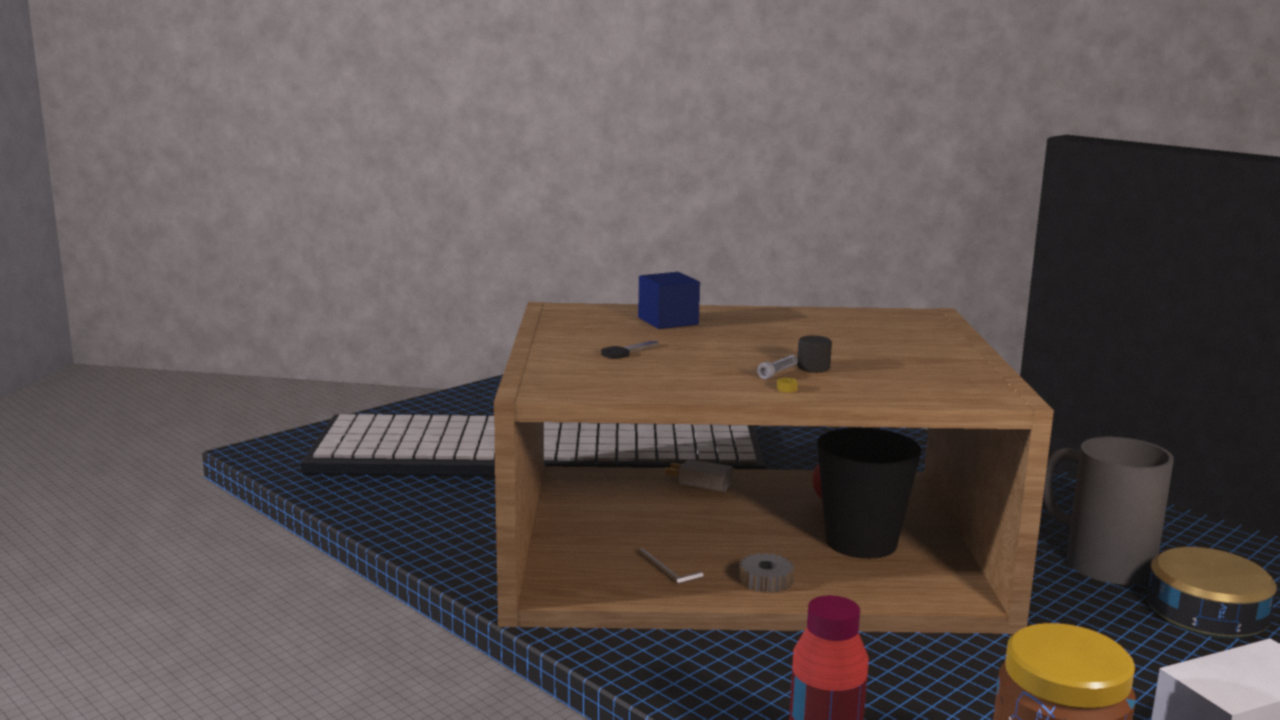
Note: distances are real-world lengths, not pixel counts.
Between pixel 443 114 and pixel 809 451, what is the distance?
266.8cm

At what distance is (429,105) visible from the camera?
11.939ft

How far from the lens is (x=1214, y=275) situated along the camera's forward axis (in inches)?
81.85

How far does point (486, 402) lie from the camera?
1342 millimetres

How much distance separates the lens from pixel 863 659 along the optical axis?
0.703m

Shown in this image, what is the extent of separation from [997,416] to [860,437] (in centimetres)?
18.2

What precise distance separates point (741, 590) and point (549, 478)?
0.261 meters

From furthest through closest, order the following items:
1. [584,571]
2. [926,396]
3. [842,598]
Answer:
[584,571] → [926,396] → [842,598]

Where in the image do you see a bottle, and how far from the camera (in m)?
[829,663], 0.695 m

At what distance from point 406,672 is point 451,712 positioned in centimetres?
16.6

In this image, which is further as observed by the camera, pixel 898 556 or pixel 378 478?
pixel 378 478

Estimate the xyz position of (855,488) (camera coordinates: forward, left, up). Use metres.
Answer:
(0.937, -0.165, -0.099)

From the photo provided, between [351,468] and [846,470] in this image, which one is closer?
[846,470]

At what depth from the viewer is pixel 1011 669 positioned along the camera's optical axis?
640 mm

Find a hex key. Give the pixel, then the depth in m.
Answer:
(668, 570), 0.928 m

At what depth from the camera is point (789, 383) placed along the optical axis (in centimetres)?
85.6

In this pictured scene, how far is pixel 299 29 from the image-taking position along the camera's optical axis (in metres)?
3.636

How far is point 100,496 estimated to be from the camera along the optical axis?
10.029 feet

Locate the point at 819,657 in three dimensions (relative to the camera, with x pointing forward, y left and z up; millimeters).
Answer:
(697, -102, -170)
